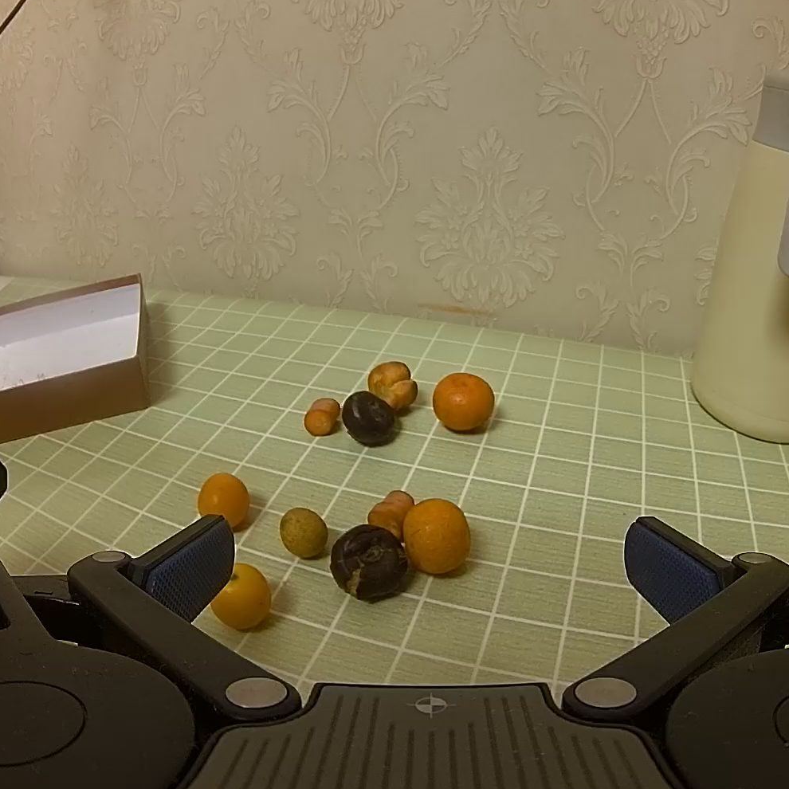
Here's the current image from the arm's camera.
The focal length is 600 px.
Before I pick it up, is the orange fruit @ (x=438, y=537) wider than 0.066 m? No
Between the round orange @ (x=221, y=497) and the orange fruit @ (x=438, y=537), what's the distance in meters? Approximately 0.133 m
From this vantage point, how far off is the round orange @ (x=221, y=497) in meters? Approximately 0.336 m
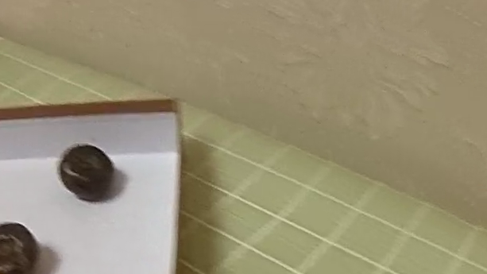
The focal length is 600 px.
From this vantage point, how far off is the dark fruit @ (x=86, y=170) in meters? Approximately 0.393 m
